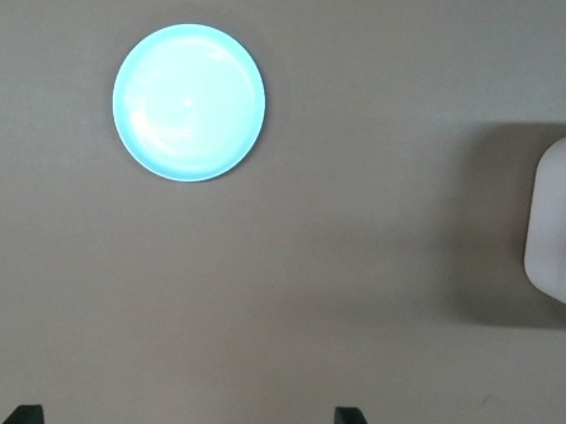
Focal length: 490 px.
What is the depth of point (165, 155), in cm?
61.6
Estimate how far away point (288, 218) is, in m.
0.63
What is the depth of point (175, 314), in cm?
65.5
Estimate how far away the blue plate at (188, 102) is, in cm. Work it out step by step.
Real size ~ 18.5 cm
Opposite edges: (189, 24), (189, 180)
Size in the image = 180 - 24 = 156 px
Depth = focal length * real size / size in the image = 490 * 18.5 / 156 = 58.1 cm
